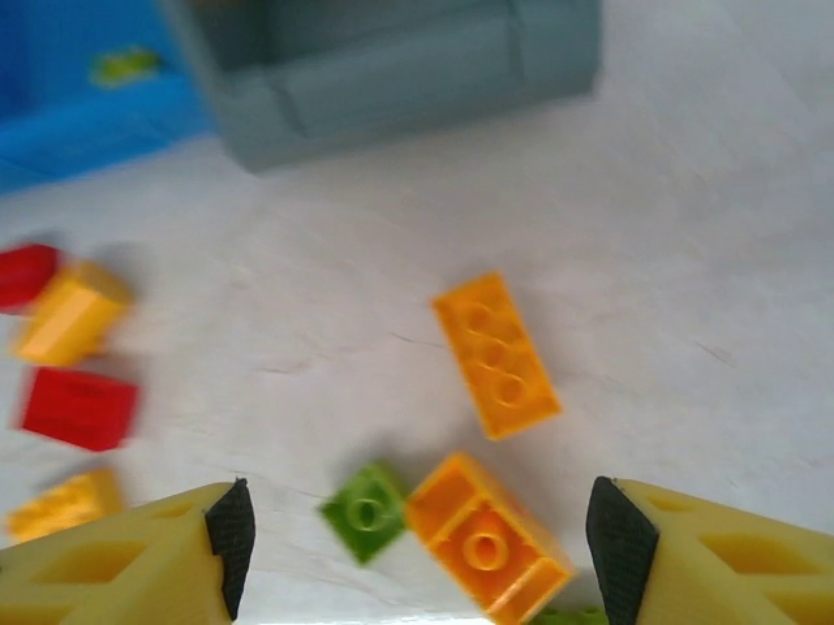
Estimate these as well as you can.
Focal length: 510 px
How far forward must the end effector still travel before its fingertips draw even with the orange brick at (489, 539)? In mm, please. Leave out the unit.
64
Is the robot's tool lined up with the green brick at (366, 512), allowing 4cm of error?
No.
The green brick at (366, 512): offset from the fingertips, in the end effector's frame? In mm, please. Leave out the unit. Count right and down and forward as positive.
[-20, 97, 88]
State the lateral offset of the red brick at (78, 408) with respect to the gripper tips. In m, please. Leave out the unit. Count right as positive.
-0.160
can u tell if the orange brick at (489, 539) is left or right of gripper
right
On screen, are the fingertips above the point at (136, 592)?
Yes.
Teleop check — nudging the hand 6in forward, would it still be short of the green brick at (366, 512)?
No.
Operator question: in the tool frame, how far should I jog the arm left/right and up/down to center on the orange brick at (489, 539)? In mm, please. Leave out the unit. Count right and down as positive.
[27, 85]
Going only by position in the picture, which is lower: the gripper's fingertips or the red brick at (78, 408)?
The gripper's fingertips.
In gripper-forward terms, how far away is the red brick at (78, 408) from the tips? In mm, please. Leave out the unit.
128
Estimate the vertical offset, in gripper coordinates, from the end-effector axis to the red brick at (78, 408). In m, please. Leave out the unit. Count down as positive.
0.074
